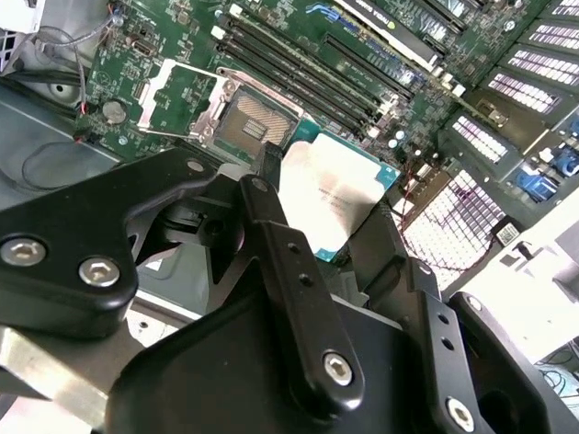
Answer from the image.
Report the depth value at the spot at (401, 41). Don't use digits.
Answer:
Twenty-three centimetres.
Which one is less deep in the scene, the spot at (327, 236) or the spot at (65, 217)?
Answer:
The spot at (65, 217).
Tell which is farther away: the spot at (428, 85) or the spot at (216, 342).
Answer:
The spot at (428, 85).
How far off is the spot at (347, 128) from whoever took this picture? Don't use digits.
Answer:
Thirty-two centimetres.
What distance is the spot at (344, 30) from the camera at? Don't use digits.
Answer:
Twenty-nine centimetres.
how far is the spot at (344, 30) from the spot at (428, 85) in real life
Don't use digits.
Answer:
Nine centimetres.
how far apart the spot at (347, 128) and the spot at (65, 217)
Don't use digits.
Answer:
Twenty-eight centimetres.
Not the pixel distance, the real one: how far is the spot at (216, 342) from the spot at (327, 236)? Don't use digits.
Answer:
Ten centimetres.
